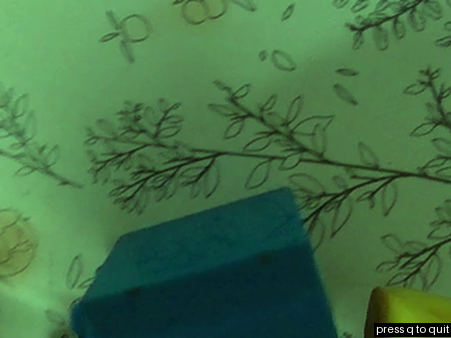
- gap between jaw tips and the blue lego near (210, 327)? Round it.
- 1 cm
